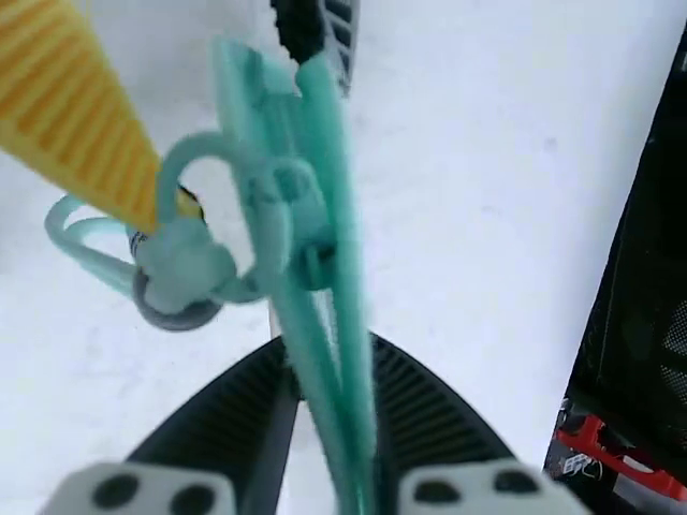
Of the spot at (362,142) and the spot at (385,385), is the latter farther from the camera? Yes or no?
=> no
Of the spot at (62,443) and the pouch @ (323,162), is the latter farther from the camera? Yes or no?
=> no
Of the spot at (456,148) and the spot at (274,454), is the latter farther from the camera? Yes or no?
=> no
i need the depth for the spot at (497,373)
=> Close to 39.6 cm.
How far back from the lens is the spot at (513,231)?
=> I'd estimate 35.2 cm.
